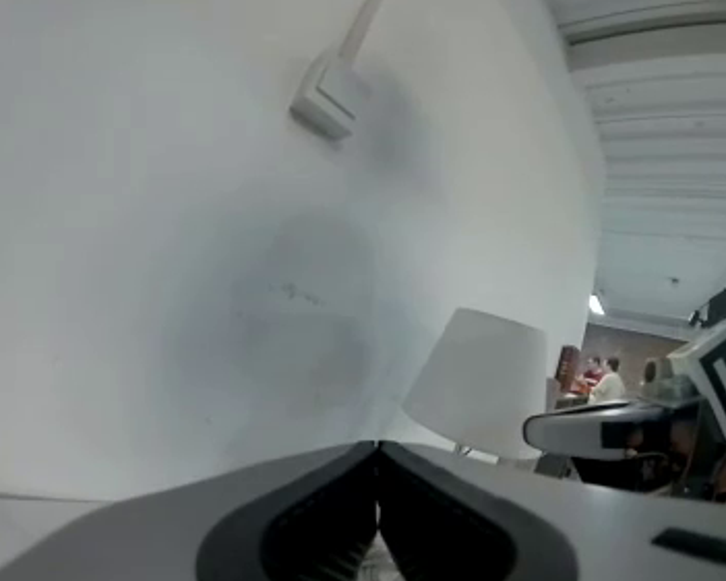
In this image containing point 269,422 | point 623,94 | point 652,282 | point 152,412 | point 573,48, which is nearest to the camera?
point 152,412

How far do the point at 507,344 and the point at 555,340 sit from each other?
1109 mm

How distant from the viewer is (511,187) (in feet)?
2.595

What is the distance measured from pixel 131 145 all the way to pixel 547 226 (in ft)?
3.832

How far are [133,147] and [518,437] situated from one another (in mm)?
541

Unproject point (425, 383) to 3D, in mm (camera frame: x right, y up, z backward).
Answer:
(86, -130, -419)

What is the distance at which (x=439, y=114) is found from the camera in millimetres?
559

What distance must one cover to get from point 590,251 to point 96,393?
6.826 ft

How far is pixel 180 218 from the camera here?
1.028 feet

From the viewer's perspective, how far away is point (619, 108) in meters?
1.298

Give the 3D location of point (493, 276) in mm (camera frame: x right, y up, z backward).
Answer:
(337, 38, -769)

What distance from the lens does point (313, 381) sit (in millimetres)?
452

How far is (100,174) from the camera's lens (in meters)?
0.252

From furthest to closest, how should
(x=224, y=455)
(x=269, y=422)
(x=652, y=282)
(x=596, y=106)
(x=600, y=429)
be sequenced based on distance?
(x=652, y=282) → (x=596, y=106) → (x=269, y=422) → (x=224, y=455) → (x=600, y=429)

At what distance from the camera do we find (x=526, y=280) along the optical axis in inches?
36.22

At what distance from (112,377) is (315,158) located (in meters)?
0.364

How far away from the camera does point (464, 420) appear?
1.161 feet

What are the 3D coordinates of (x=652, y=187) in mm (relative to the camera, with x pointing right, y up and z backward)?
(2102, 763, -1707)

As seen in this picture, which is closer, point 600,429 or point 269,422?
point 600,429

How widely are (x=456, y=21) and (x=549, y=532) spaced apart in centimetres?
85.2

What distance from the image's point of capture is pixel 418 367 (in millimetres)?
609

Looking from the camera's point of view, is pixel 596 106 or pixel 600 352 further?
pixel 600 352
